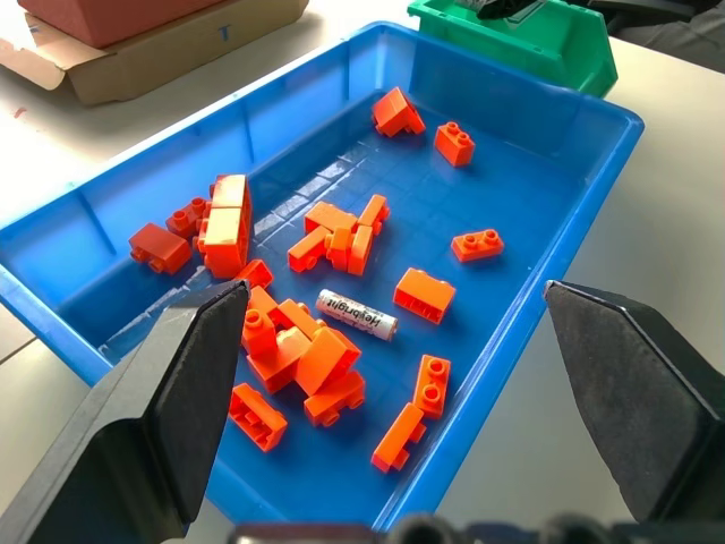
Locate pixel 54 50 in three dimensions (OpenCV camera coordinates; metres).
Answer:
(-0.231, -0.170, 0.334)

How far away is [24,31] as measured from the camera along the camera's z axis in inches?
13.62

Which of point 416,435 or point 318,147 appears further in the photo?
point 318,147

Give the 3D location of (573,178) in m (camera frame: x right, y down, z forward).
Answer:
(0.160, -0.073, 0.334)

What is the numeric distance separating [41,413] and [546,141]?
0.361 m

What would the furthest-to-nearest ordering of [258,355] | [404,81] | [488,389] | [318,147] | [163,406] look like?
[404,81] → [318,147] → [258,355] → [488,389] → [163,406]

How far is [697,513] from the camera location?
0.059 meters

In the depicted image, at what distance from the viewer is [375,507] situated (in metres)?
0.188

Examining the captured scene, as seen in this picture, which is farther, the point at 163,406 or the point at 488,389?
the point at 488,389

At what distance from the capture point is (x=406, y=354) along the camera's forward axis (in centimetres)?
23.4

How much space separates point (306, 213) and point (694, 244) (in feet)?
0.877

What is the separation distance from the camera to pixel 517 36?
0.415 m

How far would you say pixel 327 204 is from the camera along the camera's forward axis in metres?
0.279

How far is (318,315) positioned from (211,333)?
167 mm

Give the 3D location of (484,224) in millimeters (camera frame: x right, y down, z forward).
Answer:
(82, -34, 297)

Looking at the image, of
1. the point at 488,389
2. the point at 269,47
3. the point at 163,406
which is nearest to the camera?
the point at 163,406

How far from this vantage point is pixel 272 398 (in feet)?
0.697

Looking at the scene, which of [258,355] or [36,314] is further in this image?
[258,355]

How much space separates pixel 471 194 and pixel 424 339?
127 millimetres

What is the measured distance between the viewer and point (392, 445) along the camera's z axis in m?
0.191

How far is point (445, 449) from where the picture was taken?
0.152 m

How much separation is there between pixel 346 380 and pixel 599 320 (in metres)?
0.144

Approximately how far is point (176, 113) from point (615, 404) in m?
0.377
